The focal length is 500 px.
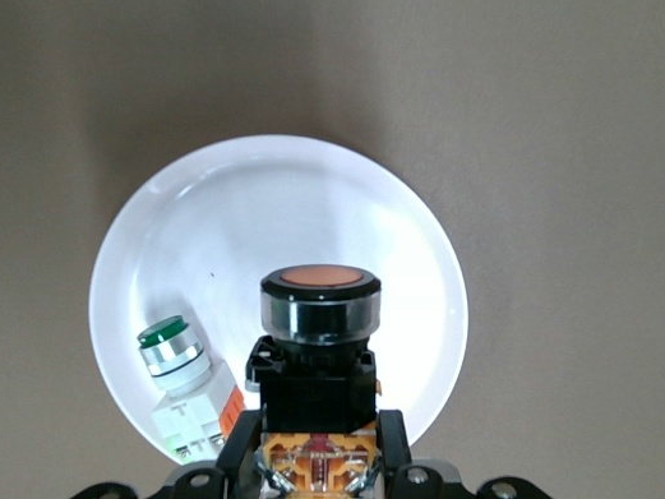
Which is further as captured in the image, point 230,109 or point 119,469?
point 119,469

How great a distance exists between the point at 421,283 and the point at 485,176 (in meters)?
0.06

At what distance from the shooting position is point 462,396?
0.27 metres

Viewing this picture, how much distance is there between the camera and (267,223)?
0.807ft

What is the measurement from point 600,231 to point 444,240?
0.279 feet

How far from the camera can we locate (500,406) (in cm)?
26.8

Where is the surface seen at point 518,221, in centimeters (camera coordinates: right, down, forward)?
(9.5, -1.4, 24.7)

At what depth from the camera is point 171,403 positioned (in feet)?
0.77

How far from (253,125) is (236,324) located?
0.331 feet

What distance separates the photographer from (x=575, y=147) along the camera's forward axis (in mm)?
239

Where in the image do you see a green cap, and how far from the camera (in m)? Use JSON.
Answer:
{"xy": [162, 331], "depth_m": 0.236}

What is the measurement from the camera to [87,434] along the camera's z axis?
0.908 ft

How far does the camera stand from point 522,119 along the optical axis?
0.777 feet

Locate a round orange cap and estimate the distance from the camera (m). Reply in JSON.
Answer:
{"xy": [321, 280], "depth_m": 0.145}

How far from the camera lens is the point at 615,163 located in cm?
24.0

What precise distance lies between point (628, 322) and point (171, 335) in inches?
9.30

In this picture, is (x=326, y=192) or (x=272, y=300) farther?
(x=326, y=192)

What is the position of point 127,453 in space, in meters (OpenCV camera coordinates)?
(-0.115, 0.115, 0.279)

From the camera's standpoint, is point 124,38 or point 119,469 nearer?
point 124,38
